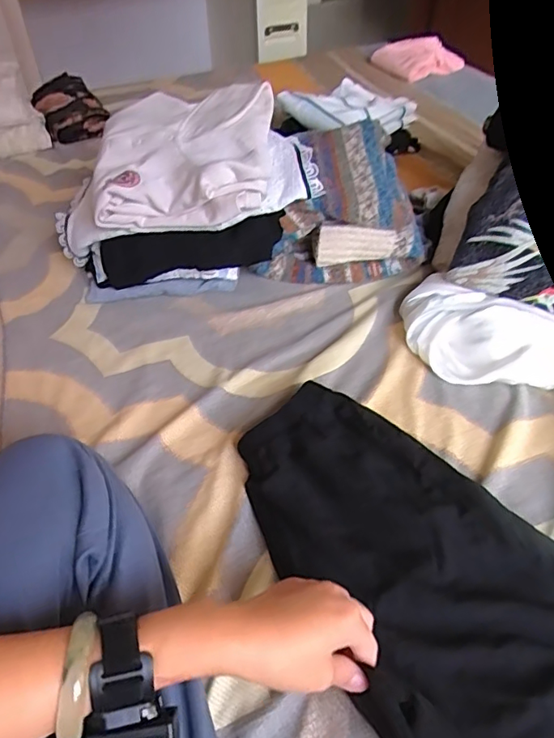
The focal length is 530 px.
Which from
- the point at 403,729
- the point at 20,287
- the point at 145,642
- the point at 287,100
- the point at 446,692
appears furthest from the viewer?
the point at 287,100

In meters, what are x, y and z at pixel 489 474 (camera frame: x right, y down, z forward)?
(0.222, 0.111, 0.552)

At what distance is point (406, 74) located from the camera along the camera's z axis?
56.22 inches

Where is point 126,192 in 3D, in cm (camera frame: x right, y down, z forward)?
(-19.8, -23.2, 69.5)

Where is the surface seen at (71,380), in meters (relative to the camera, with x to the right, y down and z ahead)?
(-0.262, 0.015, 0.674)

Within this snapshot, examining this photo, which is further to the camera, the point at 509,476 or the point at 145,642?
the point at 509,476

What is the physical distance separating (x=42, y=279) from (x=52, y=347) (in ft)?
0.581

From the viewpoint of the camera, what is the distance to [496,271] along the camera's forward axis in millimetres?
676

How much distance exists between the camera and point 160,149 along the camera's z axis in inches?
28.72

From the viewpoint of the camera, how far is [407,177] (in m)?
1.024

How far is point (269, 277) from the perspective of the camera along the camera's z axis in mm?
818

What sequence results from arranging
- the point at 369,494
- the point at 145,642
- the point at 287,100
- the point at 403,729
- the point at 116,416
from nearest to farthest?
the point at 145,642
the point at 403,729
the point at 369,494
the point at 116,416
the point at 287,100

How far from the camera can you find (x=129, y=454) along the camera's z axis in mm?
588

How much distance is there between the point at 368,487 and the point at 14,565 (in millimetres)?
315

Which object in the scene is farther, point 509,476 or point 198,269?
point 198,269

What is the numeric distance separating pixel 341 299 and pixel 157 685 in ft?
1.885

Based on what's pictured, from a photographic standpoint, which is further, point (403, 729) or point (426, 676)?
point (426, 676)

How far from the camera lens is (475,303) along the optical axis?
667 mm

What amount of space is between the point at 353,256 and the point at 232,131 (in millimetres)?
244

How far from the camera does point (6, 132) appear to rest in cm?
111.3

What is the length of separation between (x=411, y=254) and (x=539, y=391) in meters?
0.264

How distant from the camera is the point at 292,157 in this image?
2.451 feet

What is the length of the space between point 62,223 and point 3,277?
0.133 meters
